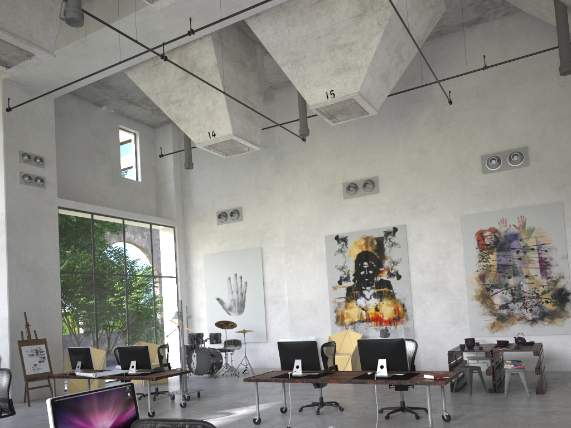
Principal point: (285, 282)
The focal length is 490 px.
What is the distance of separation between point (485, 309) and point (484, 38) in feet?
21.9

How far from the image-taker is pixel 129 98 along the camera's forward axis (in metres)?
15.0

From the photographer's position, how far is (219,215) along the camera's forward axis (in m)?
16.4

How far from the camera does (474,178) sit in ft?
39.9

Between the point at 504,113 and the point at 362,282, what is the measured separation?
5.44m

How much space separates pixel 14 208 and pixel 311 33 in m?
8.07

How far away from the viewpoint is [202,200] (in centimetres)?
1693

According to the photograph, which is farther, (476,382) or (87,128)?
(87,128)

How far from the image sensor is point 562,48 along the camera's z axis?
833 cm

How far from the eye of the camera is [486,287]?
39.2 ft

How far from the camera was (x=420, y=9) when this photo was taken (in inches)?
380

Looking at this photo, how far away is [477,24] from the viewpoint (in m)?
12.2

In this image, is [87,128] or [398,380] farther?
[87,128]

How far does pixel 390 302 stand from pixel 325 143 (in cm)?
495

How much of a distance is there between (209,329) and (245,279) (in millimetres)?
2208

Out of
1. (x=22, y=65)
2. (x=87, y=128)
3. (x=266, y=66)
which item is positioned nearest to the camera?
(x=22, y=65)

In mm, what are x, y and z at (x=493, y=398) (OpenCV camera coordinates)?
(3647, 2040, 8600)

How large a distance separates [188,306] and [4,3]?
1135cm

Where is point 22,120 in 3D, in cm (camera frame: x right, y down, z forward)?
(-659, -404, 1225)

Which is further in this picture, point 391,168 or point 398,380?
point 391,168

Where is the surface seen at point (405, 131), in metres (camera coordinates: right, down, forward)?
(3.18, -4.00, 13.03)

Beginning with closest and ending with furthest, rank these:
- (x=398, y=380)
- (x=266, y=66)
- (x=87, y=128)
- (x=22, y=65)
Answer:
(x=398, y=380)
(x=22, y=65)
(x=266, y=66)
(x=87, y=128)

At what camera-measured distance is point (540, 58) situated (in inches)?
452
